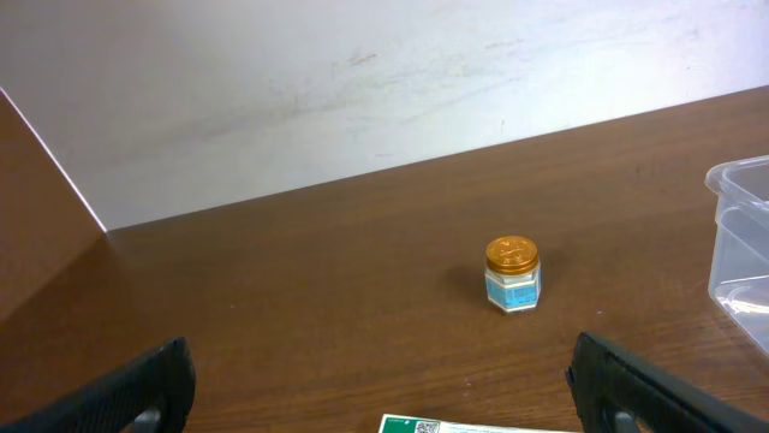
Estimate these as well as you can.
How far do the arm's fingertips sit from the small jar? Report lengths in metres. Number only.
0.228
